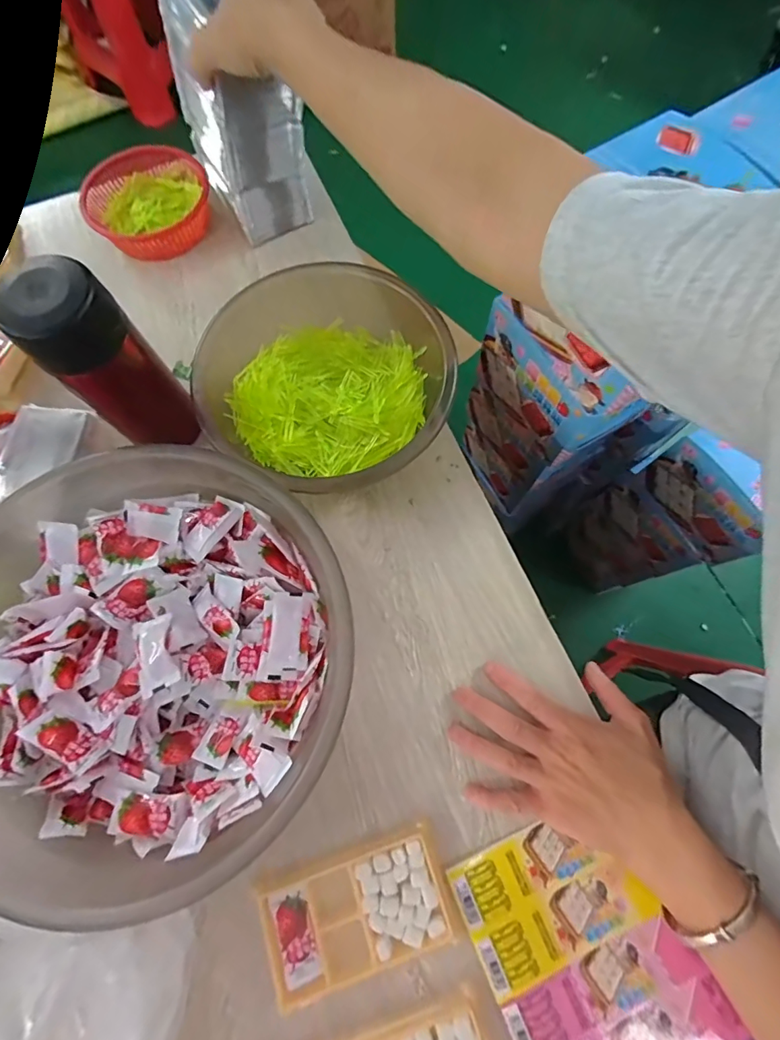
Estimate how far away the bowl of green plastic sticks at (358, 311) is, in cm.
41.8
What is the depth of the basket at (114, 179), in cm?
51.2
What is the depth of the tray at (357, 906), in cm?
32.3
